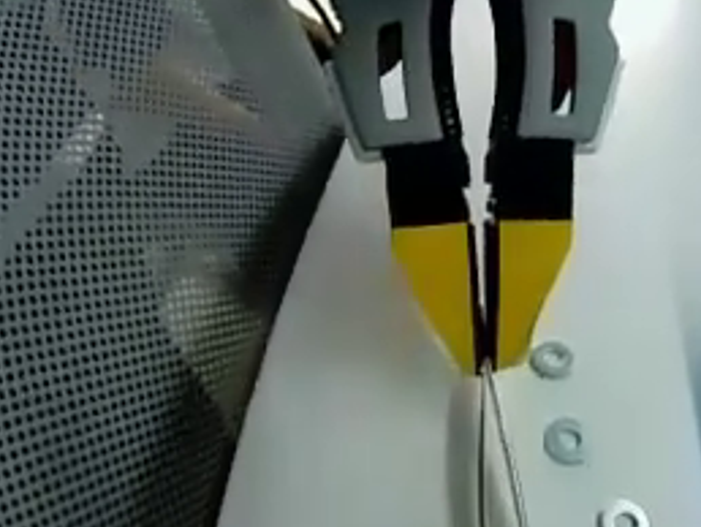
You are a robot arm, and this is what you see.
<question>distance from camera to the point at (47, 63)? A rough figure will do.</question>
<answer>167 millimetres</answer>
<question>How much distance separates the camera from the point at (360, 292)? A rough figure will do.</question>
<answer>212 millimetres</answer>
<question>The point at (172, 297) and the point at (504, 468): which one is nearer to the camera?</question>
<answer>the point at (504, 468)</answer>
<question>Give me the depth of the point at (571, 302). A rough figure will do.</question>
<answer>199 millimetres</answer>
